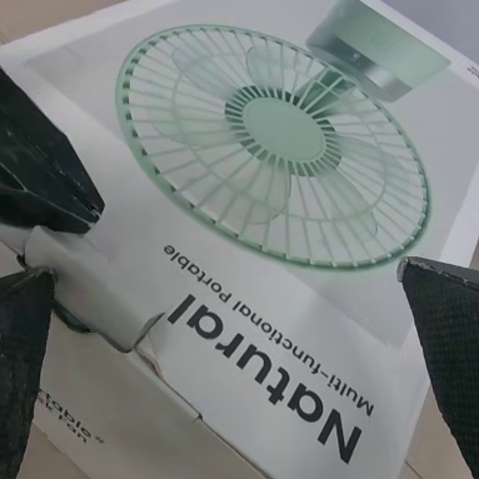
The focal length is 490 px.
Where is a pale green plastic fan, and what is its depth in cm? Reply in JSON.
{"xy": [258, 138], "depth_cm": 13.9}
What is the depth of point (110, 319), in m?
0.093
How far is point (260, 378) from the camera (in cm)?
9.6
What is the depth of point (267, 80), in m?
0.157
